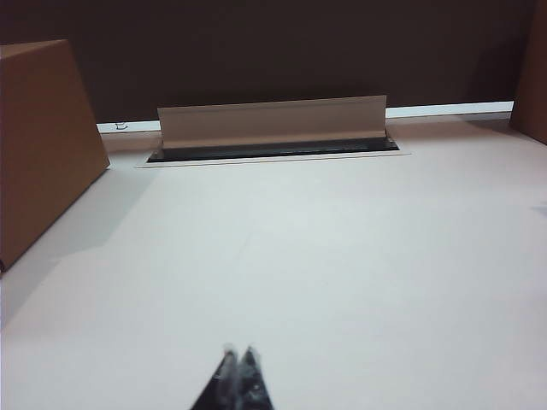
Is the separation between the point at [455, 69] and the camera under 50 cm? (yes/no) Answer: No.
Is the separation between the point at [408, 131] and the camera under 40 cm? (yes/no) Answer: No.
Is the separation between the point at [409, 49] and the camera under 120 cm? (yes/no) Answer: Yes.
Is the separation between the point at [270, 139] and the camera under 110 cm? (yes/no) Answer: Yes.
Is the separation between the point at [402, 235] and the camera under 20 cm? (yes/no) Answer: No.
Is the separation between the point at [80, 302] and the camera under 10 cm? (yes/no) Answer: No.
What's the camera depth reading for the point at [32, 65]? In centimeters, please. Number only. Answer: 41.5
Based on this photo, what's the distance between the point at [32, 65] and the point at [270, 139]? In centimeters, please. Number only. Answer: 34.0
